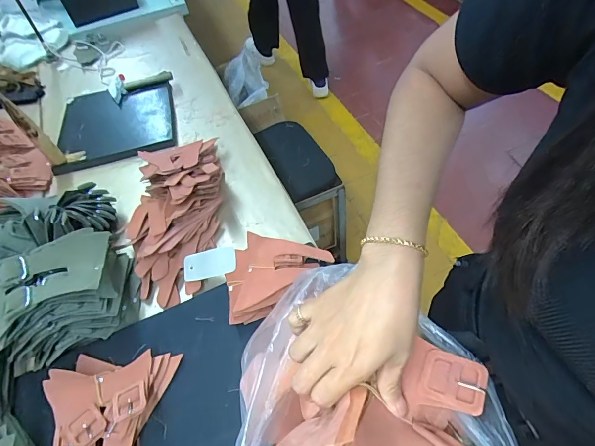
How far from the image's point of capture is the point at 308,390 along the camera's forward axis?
0.299 metres

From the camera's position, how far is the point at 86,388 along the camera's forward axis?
567mm

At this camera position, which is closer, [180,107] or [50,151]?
[50,151]

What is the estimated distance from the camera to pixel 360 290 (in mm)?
291

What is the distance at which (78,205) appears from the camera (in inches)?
30.09

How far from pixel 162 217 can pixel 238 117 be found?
39.9 cm

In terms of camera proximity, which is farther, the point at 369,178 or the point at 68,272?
the point at 369,178

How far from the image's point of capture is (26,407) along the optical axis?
1.923 feet

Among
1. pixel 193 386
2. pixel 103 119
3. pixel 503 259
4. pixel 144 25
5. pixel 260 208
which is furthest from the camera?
pixel 144 25

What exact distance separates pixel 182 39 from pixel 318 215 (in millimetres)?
765

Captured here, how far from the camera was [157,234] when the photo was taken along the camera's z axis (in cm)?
75.0

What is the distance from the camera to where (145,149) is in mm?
946

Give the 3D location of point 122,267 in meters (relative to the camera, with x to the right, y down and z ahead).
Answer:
(-0.331, 0.084, 0.717)

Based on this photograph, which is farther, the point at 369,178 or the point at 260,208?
the point at 369,178

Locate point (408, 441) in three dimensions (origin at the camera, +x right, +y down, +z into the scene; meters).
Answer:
(0.083, 0.162, 0.273)

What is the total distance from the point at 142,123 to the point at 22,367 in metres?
0.645

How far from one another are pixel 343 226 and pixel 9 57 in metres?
1.239

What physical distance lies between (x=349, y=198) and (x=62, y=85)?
1.168 metres

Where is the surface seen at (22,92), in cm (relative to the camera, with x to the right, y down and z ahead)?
(-80.5, -38.4, 112.0)

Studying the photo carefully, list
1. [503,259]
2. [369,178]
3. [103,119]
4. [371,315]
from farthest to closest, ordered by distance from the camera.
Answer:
[369,178]
[103,119]
[371,315]
[503,259]

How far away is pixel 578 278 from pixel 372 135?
1.873 meters

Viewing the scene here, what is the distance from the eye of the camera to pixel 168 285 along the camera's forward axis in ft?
2.347

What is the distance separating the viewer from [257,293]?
0.614 metres
